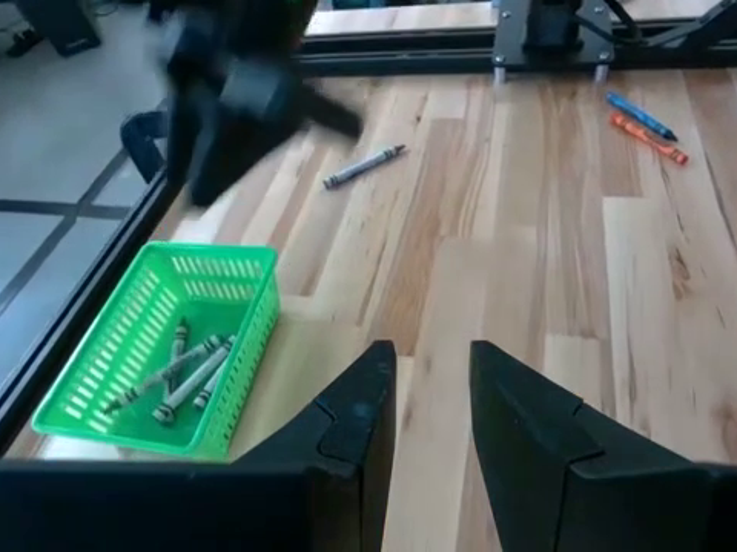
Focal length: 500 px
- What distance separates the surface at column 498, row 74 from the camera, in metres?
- It's 0.543 metres away.
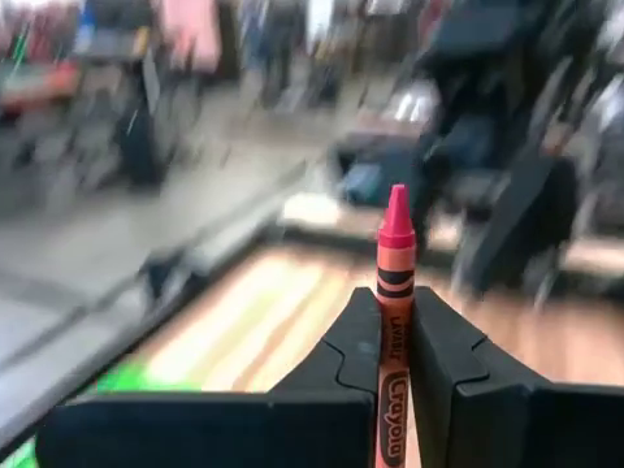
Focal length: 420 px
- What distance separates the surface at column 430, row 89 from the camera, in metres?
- It's 0.221 metres away.
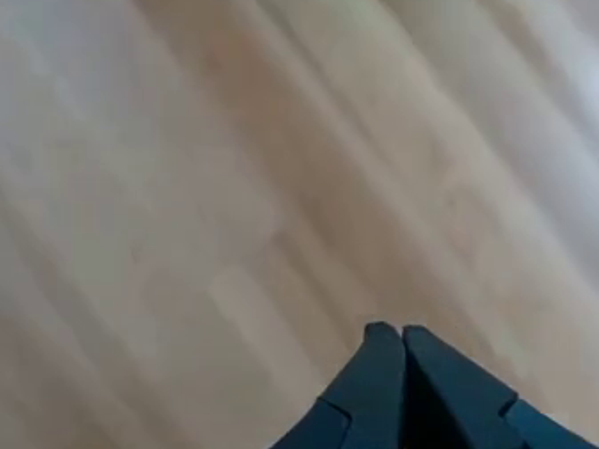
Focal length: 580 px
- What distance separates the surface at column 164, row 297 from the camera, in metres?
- It's 0.207 metres away.
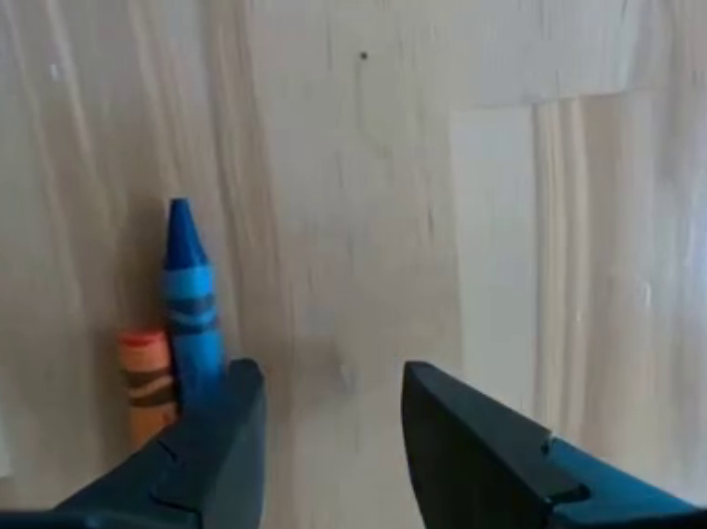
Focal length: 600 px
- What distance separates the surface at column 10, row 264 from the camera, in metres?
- It's 0.097 metres away.
